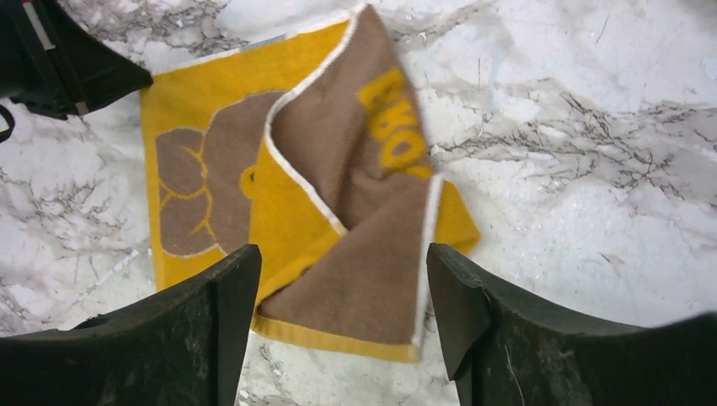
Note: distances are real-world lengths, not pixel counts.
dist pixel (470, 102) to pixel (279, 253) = 18.7 centimeters
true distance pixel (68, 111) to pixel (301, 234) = 19.6 centimeters
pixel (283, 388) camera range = 29.6 centimeters
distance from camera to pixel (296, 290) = 28.2 centimeters
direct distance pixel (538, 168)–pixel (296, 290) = 19.7 centimeters
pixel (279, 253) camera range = 29.4 centimeters
